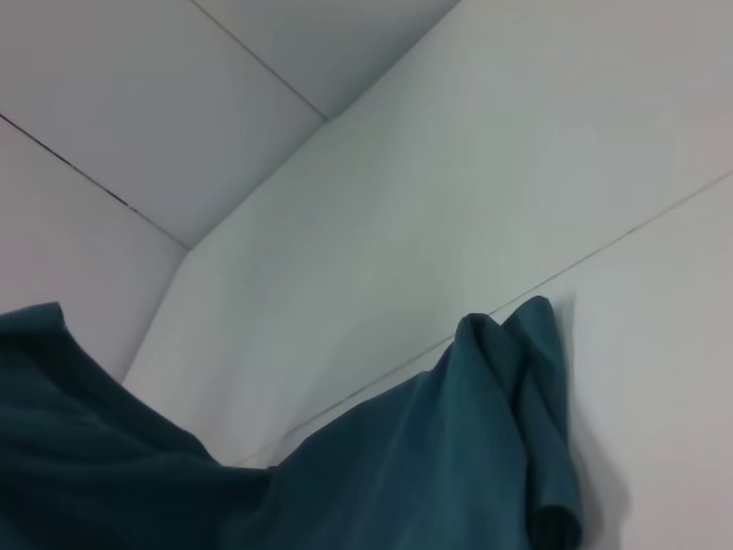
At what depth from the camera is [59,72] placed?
107.6 centimetres

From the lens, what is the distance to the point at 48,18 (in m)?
1.016

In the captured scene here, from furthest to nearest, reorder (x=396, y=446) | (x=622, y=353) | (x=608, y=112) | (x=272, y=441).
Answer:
1. (x=272, y=441)
2. (x=608, y=112)
3. (x=396, y=446)
4. (x=622, y=353)

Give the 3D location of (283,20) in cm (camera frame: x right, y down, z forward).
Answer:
(-10.6, -32.5, 97.4)

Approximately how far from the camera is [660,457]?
30.7 cm

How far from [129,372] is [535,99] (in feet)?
2.536

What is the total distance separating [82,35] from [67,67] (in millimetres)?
61

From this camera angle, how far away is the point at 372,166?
2.678 feet

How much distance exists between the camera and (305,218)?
89.7cm

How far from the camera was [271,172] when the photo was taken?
3.816 ft

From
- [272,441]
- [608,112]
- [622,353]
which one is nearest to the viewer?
[622,353]

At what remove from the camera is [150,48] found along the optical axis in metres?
1.029

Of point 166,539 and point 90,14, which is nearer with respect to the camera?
point 166,539

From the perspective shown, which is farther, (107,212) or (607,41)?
(107,212)

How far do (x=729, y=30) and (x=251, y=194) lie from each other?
84.4cm

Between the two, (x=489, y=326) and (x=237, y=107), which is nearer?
(x=489, y=326)

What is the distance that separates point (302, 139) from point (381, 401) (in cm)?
69.7

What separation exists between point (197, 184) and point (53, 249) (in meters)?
0.235

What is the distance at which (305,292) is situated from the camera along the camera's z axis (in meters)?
0.748

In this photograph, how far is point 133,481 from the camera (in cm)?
45.8

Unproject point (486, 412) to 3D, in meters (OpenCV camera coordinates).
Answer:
(0.057, 0.066, 0.363)

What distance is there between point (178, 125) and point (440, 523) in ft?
2.912

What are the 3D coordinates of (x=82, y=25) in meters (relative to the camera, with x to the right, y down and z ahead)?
(-0.379, -0.333, 1.018)
